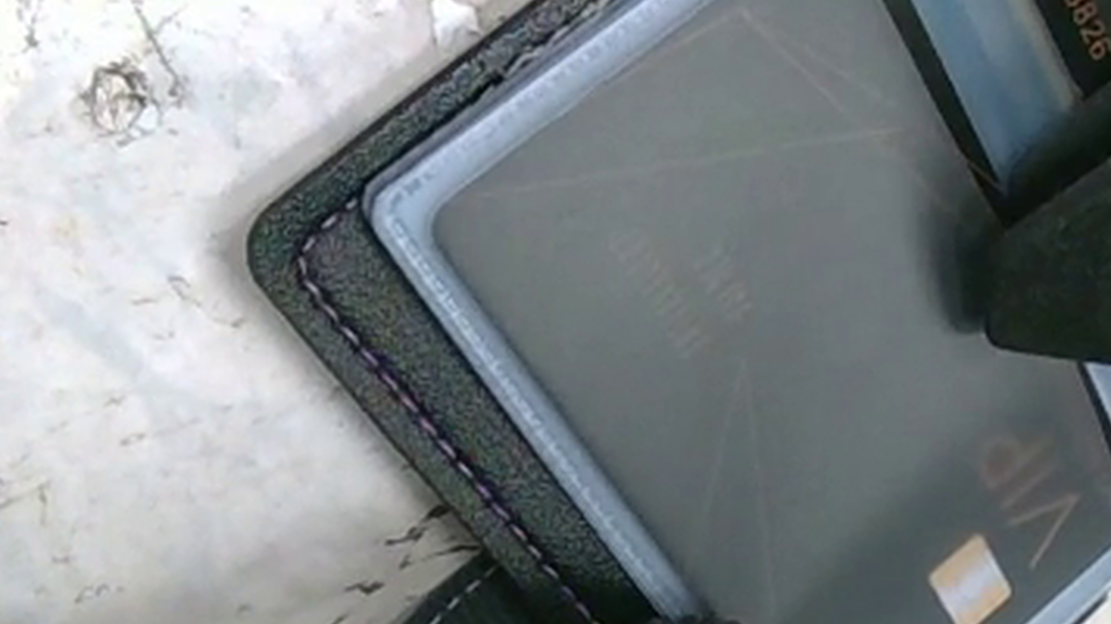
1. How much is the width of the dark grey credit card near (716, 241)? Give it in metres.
about 0.051 metres
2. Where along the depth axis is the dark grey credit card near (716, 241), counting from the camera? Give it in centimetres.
about 14.0 centimetres
